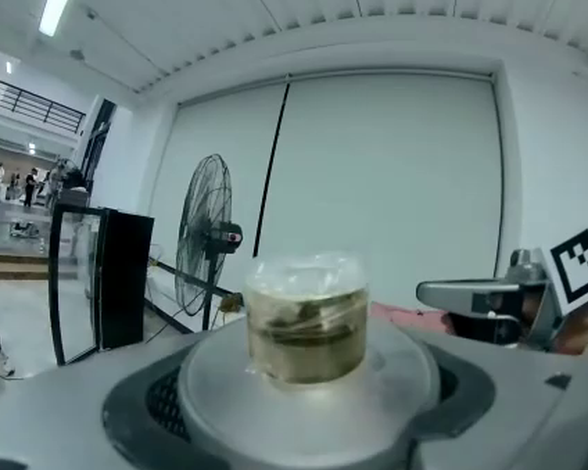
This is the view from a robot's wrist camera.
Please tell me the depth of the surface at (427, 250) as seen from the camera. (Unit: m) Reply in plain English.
Its depth is about 1.23 metres.

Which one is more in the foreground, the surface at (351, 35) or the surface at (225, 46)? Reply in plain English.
The surface at (351, 35), I think.

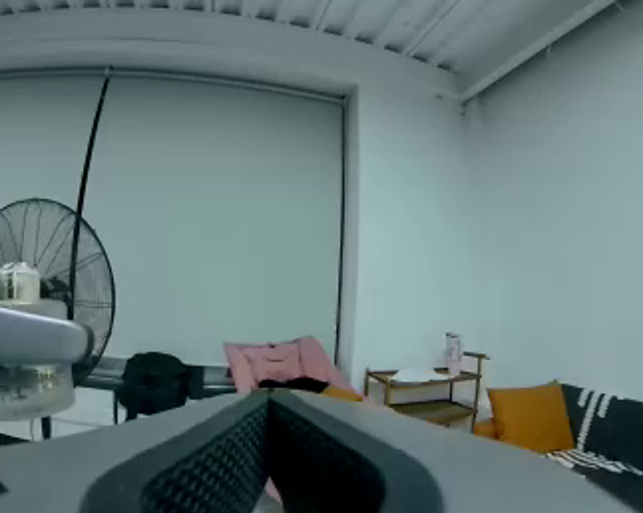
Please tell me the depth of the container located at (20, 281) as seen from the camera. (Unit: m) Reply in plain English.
Its depth is about 0.14 metres.

